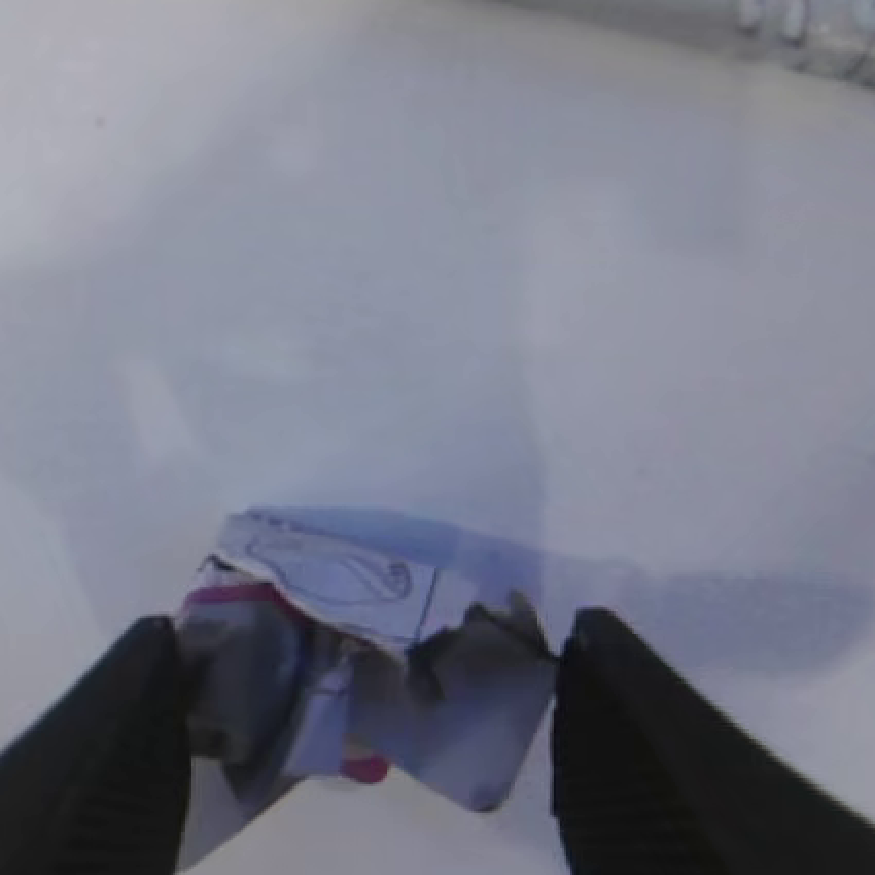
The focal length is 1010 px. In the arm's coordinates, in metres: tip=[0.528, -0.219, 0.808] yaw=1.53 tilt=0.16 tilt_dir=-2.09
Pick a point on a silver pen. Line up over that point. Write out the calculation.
Silver pen: at (853, 27)
Where the gripper would land: (365, 642)
Gap right in the image ≈ 0.049 m
Gap up in the image ≈ 0.069 m
Image right, in the arm's axes = (cos(yaw), sin(yaw)) = (cos(1.53), sin(1.53)) = (0.041, 0.999)
Image up, in the arm's axes = (-sin(yaw), cos(yaw)) = (-0.999, 0.041)
Move = gap right × image right + gap up × image up = 0.049 × (0.041, 0.999) + 0.069 × (-0.999, 0.041) = (-0.067, 0.052) m
New position = tip + move = (0.528, -0.219) + (-0.067, 0.052) = (0.461, -0.167) m
Distance to move = √((-0.067)² + 0.052²) = 0.085 m
Already lined up (within 0.02 m)? 0.085 ≥ 0.02, so no
